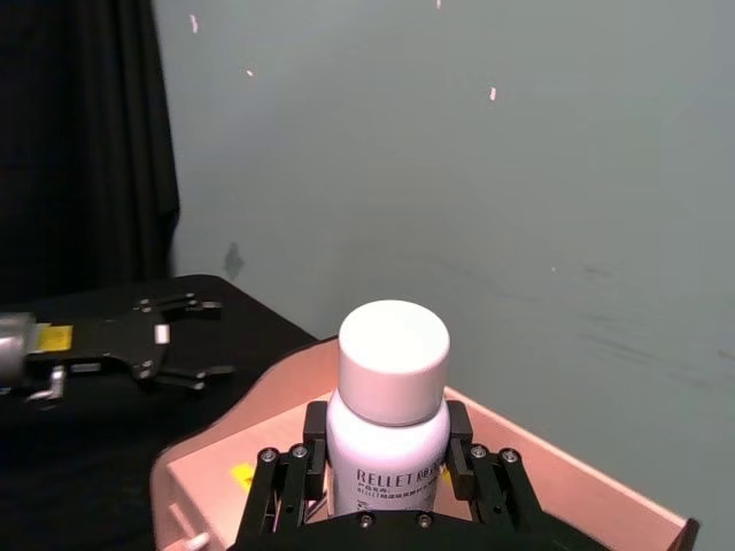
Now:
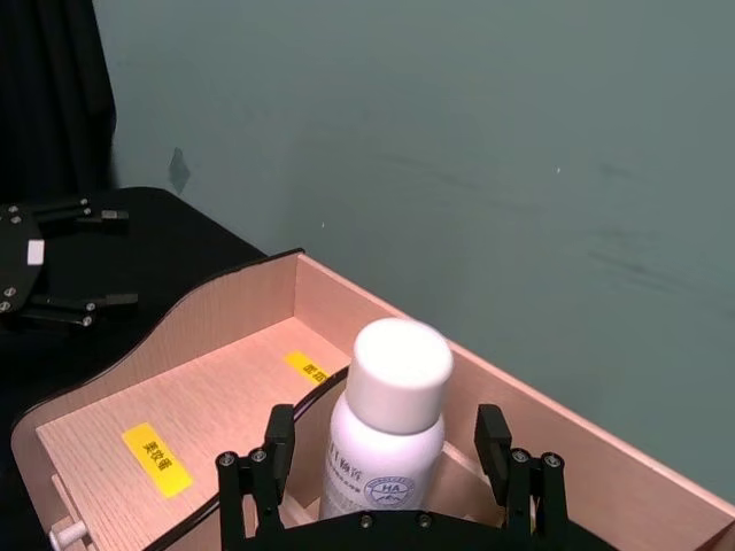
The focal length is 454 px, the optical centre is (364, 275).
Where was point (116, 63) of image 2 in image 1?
[185, 173]
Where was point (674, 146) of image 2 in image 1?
[636, 253]
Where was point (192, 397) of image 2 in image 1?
[277, 445]
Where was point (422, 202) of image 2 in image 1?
[446, 292]
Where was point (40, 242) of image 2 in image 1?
[165, 327]
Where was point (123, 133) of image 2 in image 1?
[185, 228]
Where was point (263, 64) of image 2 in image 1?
[314, 181]
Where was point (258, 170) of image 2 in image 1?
[306, 263]
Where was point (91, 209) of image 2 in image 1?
[195, 301]
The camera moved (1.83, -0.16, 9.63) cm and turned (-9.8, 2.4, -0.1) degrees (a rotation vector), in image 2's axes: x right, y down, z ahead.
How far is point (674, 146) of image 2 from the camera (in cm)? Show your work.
In image 1: (636, 253)
Lens distortion: small
Without the rotation = (636, 253) rotated by (9.8, -2.4, 0.1) degrees = (617, 176)
Parallax in x = 617 - 674 = -57 px
Pixels from centre = 617 - 364 = 253 px
Depth = (focal length * move right - pixels from centre * move ahead) / parallax = (454 * 1.83 - 253 * 9.63) / (-57) = (830.82 - 2436.39) / (-57) = -1605.57 / (-57) = 28.2 cm
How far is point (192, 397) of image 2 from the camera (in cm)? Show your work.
In image 1: (277, 445)
Lens distortion: small
Without the rotation = (277, 445) rotated by (9.8, -2.4, 0.1) degrees = (261, 362)
Parallax in x = 261 - 192 = 69 px
Pixels from centre = 261 - 364 = -103 px
Depth = (focal length * move right - pixels from centre * move ahead) / parallax = (454 * 1.83 - (-103) * 9.63) / 69 = (830.82 - (-991.89)) / 69 = 1822.71 / 69 = 26.4 cm
